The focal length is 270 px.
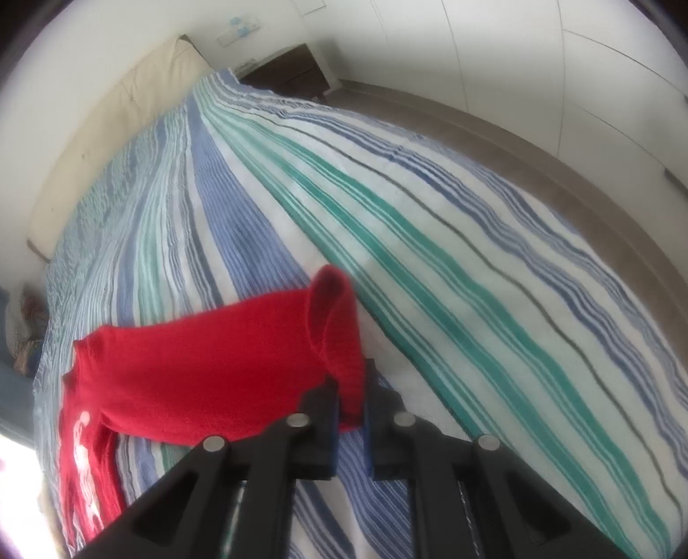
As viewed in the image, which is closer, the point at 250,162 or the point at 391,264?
the point at 391,264

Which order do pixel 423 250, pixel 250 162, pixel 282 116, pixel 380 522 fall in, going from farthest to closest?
pixel 282 116 → pixel 250 162 → pixel 423 250 → pixel 380 522

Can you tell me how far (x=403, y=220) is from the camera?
0.500 feet

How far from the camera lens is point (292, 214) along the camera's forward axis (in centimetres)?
19.5

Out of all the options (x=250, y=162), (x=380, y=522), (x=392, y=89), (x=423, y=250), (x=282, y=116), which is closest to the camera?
(x=380, y=522)

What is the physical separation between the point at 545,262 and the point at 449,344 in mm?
68

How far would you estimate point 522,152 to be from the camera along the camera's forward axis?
67.1 centimetres

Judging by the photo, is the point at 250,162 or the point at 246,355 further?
the point at 250,162

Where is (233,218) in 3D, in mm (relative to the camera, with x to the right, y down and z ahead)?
(-100, -56, 230)

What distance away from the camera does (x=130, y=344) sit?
0.602 ft

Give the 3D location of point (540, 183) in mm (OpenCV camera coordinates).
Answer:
(568, -291, 612)

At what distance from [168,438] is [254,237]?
0.552ft

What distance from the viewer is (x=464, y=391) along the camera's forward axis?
0.346 feet

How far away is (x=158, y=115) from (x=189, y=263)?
1.393m

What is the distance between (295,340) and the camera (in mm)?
147

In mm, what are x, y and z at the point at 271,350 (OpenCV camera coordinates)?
(-41, 40, 149)

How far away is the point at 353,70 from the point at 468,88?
809mm

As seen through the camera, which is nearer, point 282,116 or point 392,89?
point 282,116

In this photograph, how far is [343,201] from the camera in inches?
6.99

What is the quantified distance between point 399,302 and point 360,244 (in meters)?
0.043

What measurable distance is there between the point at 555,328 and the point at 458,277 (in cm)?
5.6

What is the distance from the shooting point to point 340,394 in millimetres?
93

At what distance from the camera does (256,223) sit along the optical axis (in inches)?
8.29
